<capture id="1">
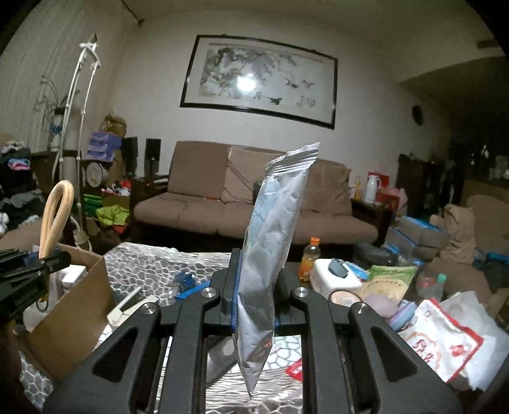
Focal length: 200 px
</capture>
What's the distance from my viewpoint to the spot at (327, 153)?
roughly 1.99 m

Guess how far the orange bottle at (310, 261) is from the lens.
roughly 0.63 m

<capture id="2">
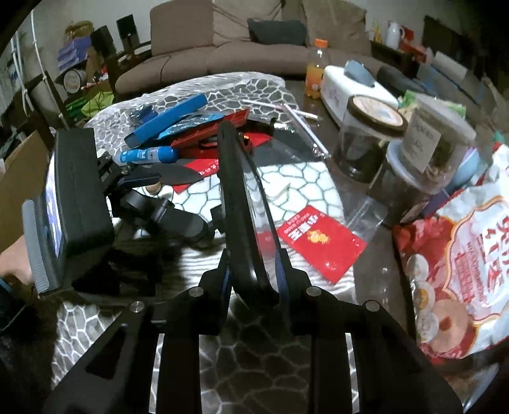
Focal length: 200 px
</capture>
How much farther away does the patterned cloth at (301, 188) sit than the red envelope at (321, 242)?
roughly 0.05 m

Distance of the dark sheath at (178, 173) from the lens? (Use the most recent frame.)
roughly 0.26 m

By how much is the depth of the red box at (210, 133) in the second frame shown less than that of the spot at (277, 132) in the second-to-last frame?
1.66 m

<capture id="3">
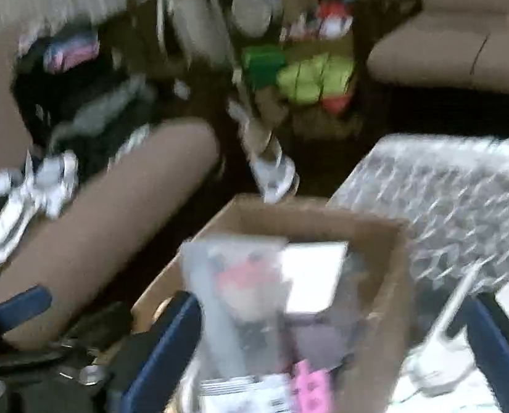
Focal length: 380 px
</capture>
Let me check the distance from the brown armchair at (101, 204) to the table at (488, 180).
roughly 0.71 m

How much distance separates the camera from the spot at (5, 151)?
roughly 0.81 m

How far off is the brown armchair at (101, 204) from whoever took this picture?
roughly 0.76 m

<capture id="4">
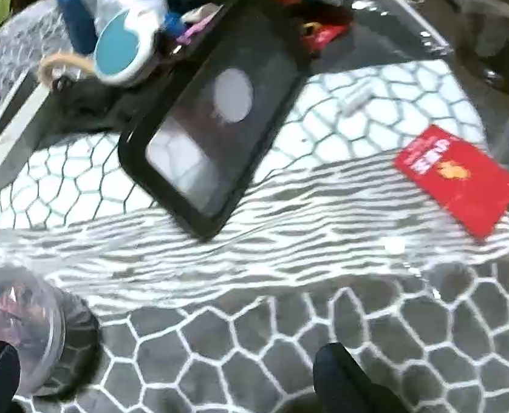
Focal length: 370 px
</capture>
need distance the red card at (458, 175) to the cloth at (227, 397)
roughly 0.21 m

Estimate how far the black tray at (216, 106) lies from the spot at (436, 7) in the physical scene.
roughly 0.31 m

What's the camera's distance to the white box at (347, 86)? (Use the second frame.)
roughly 0.27 m

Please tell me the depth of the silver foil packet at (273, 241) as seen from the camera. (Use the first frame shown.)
roughly 0.08 m

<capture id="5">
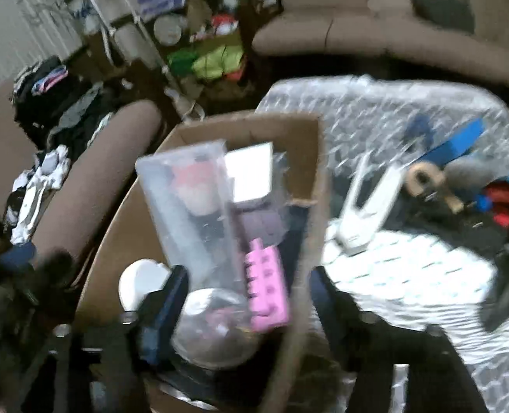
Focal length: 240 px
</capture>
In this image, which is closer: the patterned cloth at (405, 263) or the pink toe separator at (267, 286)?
the pink toe separator

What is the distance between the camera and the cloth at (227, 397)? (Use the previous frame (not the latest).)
roughly 0.20 m

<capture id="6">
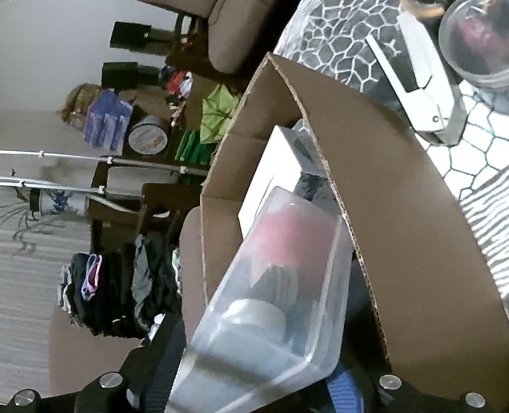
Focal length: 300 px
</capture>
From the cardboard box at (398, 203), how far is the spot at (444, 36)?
roughly 0.15 m

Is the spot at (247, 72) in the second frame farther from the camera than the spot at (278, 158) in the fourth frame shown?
yes

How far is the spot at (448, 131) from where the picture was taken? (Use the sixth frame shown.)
roughly 0.20 m

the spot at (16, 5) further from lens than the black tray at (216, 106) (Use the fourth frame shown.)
yes

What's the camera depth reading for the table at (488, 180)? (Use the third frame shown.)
roughly 0.42 m

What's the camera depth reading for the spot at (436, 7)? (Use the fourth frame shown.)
roughly 0.34 m

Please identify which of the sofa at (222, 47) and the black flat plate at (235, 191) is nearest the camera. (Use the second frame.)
the black flat plate

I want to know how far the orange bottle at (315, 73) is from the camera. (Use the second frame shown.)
roughly 0.37 m

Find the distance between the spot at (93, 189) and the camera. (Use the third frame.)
roughly 0.78 m

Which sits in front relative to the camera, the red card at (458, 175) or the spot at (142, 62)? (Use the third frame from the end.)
the red card at (458, 175)

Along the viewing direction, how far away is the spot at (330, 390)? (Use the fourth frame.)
roughly 0.10 m

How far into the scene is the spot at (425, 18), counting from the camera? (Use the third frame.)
roughly 1.03 m

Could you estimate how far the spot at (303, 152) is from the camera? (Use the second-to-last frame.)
roughly 0.27 m

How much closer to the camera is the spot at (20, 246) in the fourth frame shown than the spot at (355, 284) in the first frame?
0.19 m

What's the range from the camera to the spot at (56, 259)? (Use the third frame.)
roughly 0.67 m

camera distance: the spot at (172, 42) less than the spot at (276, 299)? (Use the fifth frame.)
no

